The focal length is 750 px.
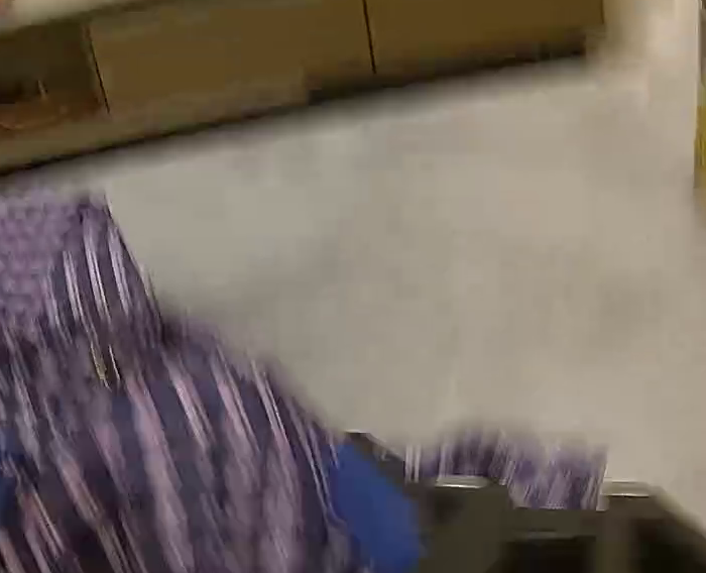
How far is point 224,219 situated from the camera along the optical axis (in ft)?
1.383

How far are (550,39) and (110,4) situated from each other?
1.003 meters

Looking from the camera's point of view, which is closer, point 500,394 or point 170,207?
point 500,394

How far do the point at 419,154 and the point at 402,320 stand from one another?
15.7 centimetres

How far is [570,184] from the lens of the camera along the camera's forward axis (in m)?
0.417

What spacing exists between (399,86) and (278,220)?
1.349 m

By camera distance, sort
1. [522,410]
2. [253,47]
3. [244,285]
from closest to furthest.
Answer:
1. [522,410]
2. [244,285]
3. [253,47]

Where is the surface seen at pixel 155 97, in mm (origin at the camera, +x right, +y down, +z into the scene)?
(-416, -410, 1555)

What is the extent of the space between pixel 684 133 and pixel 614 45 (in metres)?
1.482

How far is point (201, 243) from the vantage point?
1.315ft

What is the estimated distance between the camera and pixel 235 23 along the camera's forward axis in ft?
4.948

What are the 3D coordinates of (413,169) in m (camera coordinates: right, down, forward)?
(0.037, -0.068, 0.446)

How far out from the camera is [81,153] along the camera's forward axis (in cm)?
159.1

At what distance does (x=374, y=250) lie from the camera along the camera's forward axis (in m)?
0.382

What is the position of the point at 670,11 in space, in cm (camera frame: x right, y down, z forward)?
(80.3, -64.2, 164.6)

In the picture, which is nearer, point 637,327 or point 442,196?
point 637,327

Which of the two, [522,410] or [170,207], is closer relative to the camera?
[522,410]

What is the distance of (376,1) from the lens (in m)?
1.551

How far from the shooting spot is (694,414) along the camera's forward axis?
0.894 ft

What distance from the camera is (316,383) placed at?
0.308m

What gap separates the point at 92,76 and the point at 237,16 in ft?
1.163

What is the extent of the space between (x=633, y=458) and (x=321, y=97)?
4.878ft

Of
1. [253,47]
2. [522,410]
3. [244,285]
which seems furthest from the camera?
[253,47]
